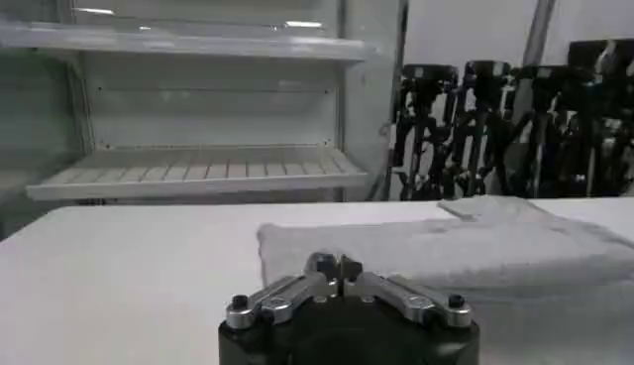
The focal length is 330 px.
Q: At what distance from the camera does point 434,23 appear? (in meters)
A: ~1.522 meters
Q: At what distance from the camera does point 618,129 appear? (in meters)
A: ~1.261 meters
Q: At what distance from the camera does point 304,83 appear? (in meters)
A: ~1.250 meters
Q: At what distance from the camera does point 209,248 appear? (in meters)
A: ~0.457 meters
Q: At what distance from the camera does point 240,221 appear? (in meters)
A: ~0.541 meters
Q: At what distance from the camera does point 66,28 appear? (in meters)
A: ~0.785 meters
